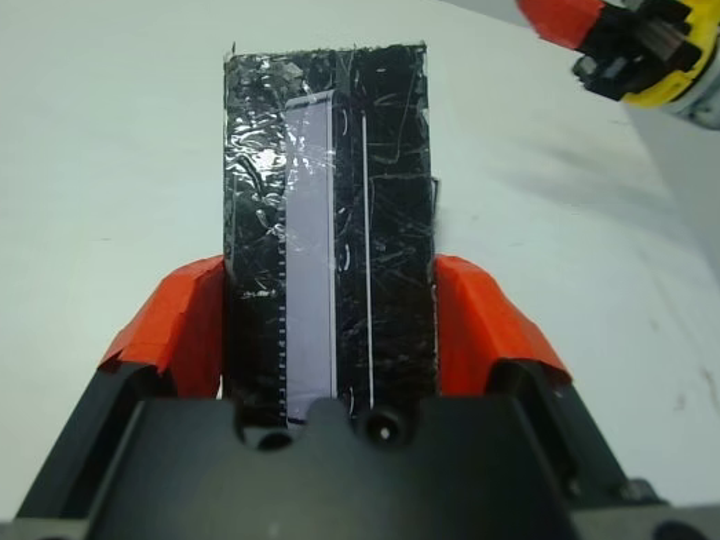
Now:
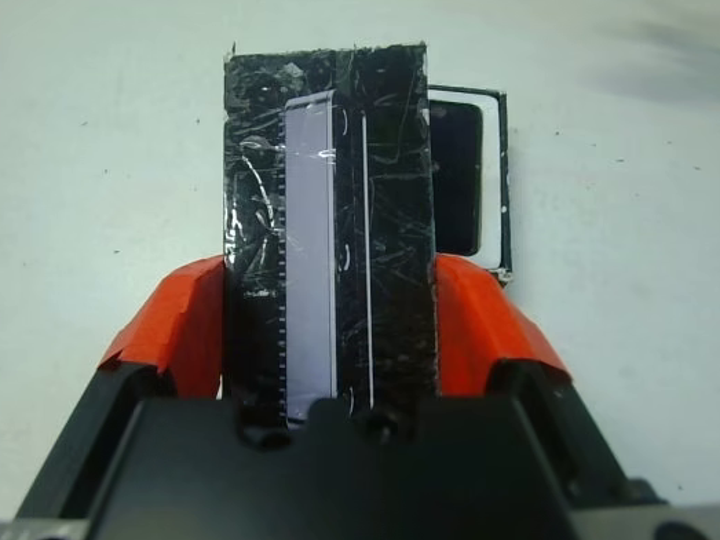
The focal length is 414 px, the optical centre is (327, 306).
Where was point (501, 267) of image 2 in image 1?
hidden
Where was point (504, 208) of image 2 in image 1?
hidden
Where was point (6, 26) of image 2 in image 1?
[19, 34]
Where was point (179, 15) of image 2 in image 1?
[183, 64]
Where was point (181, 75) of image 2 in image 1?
[179, 110]
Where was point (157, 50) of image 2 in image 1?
[160, 86]
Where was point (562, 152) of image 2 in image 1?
[477, 228]
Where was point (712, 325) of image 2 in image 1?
[571, 363]
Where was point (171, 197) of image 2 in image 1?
[158, 203]
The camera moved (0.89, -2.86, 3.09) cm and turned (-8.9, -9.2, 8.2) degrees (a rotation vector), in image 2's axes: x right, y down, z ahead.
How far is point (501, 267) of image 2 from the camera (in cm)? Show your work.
Same point in image 1: hidden, so can't triangulate
Depth ~ 15.7 cm
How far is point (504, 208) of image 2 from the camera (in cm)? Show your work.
Same point in image 1: hidden, so can't triangulate
Depth ~ 16.9 cm
